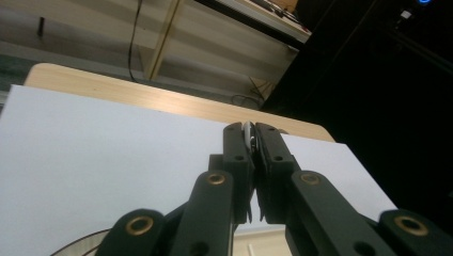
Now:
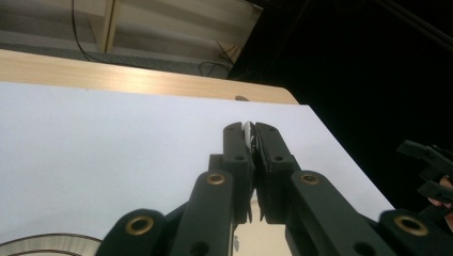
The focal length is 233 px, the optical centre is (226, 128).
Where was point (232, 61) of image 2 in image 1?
[263, 96]
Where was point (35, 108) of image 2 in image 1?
[122, 122]
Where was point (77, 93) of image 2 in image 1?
[151, 113]
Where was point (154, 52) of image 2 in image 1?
[192, 83]
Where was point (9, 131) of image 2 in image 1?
[105, 139]
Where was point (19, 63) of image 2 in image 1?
[108, 85]
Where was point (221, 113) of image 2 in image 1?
hidden
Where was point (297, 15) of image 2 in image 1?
[332, 58]
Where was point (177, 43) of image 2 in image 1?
[214, 76]
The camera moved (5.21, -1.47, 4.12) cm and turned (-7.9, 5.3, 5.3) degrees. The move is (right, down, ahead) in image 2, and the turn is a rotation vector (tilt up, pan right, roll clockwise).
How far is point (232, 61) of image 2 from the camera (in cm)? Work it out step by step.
Match in image 1: (263, 96)
Lens distortion: small
With the camera's turn undone = (263, 96) rotated by (7.9, -5.3, -5.3) degrees = (237, 61)
Parallax in x = 237 - 232 = 5 px, too small to triangulate
Depth by eye: about 229.6 cm
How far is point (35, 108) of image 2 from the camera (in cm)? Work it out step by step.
Match in image 1: (122, 122)
Lens distortion: small
With the camera's turn undone = (122, 122) rotated by (7.9, -5.3, -5.3) degrees = (92, 100)
Parallax in x = 92 - 35 = 57 px
Pixels from centre = 92 - 226 = -134 px
Depth = (focal length * move right - pixels from centre * move ahead) / parallax = (233 * 5.21 - (-134) * 4.12) / 57 = (1213.93 - (-552.08)) / 57 = 1766.01 / 57 = 31.0 cm
